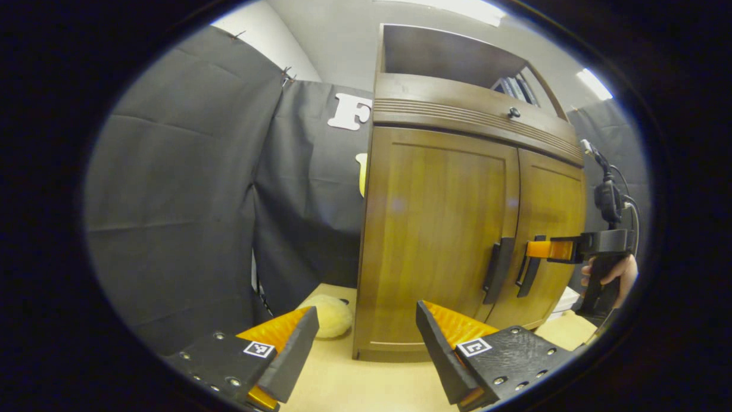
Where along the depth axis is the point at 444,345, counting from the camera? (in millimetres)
The point at 444,345 sits about 73 mm away.

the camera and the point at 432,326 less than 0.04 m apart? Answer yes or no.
No.

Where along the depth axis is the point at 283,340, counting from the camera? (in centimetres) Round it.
Around 8 cm.

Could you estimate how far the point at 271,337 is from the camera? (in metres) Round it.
It's about 0.08 m away.

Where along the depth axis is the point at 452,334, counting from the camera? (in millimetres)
The depth is 84 mm.

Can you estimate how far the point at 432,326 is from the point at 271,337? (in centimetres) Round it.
Close to 10 cm.

